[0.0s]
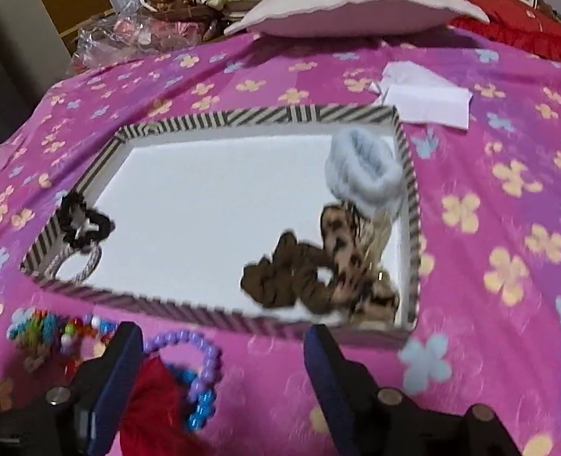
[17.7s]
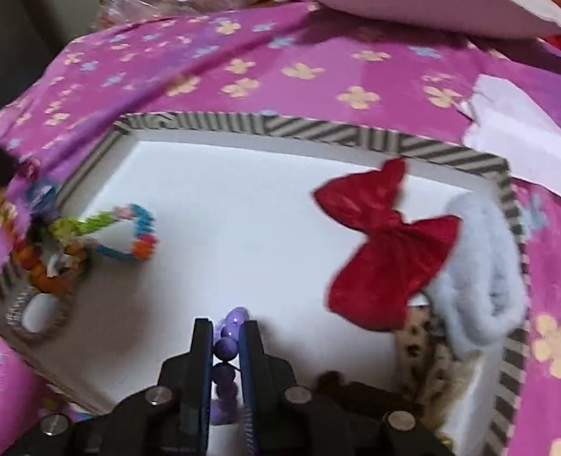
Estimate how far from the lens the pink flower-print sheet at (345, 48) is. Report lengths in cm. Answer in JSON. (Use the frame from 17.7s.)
{"estimate_cm": 38.2}

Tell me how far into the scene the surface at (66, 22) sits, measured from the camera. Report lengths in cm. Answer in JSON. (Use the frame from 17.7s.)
{"estimate_cm": 116.2}

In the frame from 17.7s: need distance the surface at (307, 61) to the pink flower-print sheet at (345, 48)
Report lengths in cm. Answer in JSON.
{"estimate_cm": 5.9}

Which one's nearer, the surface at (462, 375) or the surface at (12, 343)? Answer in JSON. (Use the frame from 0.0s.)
{"estimate": "surface at (462, 375)"}

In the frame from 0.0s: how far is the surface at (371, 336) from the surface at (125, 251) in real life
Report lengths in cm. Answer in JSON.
{"estimate_cm": 22.4}

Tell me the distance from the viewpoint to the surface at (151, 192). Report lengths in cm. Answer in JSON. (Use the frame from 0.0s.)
{"estimate_cm": 33.5}

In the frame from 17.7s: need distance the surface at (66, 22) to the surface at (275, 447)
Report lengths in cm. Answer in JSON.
{"estimate_cm": 182.6}

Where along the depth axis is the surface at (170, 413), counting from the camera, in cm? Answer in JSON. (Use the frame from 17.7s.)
{"estimate_cm": 7.1}

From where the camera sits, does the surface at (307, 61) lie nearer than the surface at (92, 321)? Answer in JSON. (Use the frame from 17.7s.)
{"estimate": false}

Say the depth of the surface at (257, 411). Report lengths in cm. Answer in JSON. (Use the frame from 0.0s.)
{"estimate_cm": 18.1}

